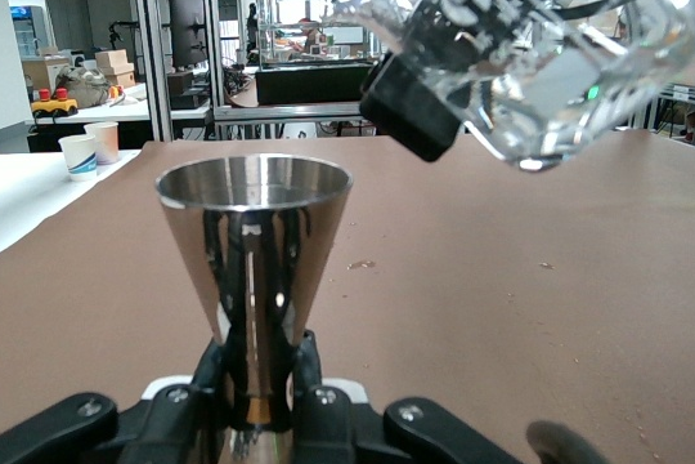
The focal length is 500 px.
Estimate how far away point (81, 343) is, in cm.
44.8
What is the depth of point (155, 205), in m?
0.807
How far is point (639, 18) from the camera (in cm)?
15.6
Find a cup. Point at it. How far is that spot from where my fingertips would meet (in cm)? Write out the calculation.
Where the fingertips would meet: pixel (263, 375), depth ≈ 16.4 cm
Cup: pixel (77, 146), depth ≈ 99.4 cm
Ahead = object depth - fingertip depth = 99.4 - 16.4 = 83.0 cm
Right of the fingertips ≈ -42.3 cm
Down from the fingertips ≈ -14.4 cm
Total distance = √(ahead² + right² + down²) = √(83.0² + (-42.3)² + (-14.4)²) = 94.3 cm
